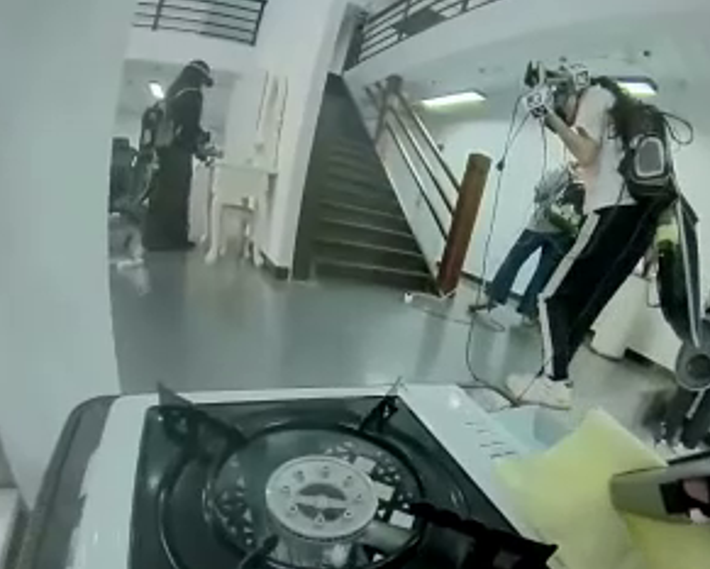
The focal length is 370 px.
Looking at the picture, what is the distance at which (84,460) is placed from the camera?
292mm

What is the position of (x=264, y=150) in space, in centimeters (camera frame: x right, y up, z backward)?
(-75.4, 113.8, -320.4)

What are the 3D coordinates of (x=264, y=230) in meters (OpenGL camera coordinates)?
(-0.712, 0.437, -3.043)

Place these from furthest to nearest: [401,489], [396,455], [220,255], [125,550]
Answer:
[220,255] > [396,455] > [401,489] > [125,550]

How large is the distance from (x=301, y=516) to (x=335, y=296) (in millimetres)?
2529

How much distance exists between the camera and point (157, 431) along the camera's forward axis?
0.749 ft

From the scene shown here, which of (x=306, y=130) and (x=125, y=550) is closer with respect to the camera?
(x=125, y=550)

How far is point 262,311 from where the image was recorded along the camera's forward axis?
7.402 ft

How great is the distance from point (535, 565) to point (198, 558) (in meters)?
0.18

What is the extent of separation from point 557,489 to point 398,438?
0.13 metres

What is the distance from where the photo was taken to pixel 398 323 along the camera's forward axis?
243.8 cm

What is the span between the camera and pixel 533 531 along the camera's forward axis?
17.8cm

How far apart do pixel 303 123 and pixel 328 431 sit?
8.708 feet

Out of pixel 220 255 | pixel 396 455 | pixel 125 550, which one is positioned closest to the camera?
pixel 125 550

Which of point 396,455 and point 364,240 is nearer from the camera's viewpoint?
point 396,455

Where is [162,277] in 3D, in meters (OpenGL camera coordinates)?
(-1.339, 0.102, -2.553)

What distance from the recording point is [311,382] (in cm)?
160.3

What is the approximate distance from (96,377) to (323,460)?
0.74 meters

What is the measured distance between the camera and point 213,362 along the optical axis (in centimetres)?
163.0

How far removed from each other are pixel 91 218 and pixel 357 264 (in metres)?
2.57

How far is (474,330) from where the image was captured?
8.579 ft

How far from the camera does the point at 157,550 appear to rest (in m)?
0.14
